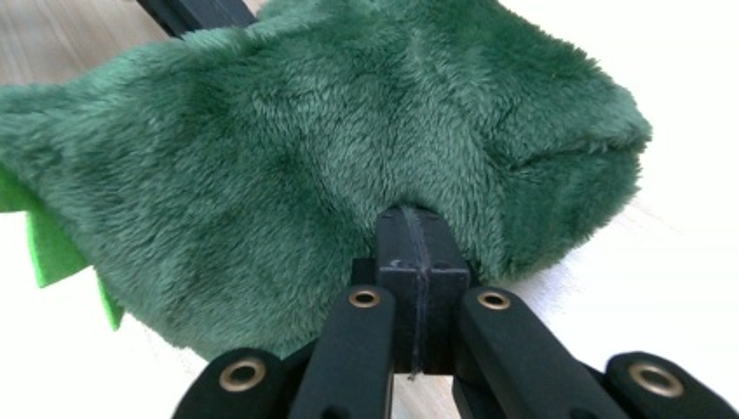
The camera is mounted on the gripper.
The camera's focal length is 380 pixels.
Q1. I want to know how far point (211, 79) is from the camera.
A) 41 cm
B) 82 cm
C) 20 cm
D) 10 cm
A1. D

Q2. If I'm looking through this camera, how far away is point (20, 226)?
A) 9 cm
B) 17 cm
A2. B

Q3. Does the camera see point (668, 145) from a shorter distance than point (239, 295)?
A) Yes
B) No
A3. B

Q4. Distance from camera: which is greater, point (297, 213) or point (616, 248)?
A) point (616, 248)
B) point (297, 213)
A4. A

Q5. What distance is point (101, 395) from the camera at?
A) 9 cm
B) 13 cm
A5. B

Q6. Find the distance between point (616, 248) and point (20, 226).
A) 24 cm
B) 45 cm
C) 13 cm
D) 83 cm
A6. A

